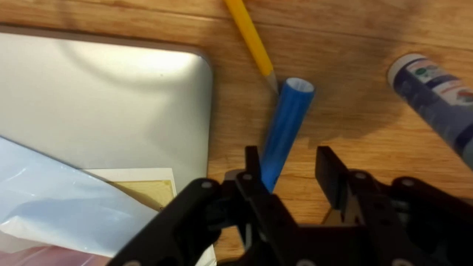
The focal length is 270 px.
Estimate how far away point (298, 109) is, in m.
0.15
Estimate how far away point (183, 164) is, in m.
0.18
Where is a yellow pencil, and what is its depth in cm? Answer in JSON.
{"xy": [260, 53], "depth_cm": 14.6}
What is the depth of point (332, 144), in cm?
19.4
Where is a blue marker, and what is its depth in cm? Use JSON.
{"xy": [298, 92], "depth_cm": 15.0}
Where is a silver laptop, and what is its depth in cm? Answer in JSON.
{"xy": [105, 97], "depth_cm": 15.1}
